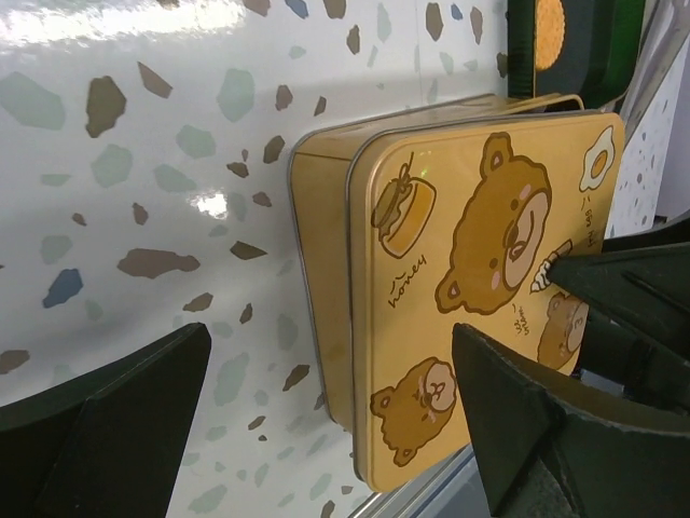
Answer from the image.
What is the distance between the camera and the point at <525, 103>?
24.8 cm
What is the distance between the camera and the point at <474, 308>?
20.7 cm
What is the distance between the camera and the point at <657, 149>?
55.1 cm
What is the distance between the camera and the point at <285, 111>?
18.7 cm
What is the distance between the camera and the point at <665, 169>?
61.6 cm
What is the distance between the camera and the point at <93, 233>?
15.0 cm
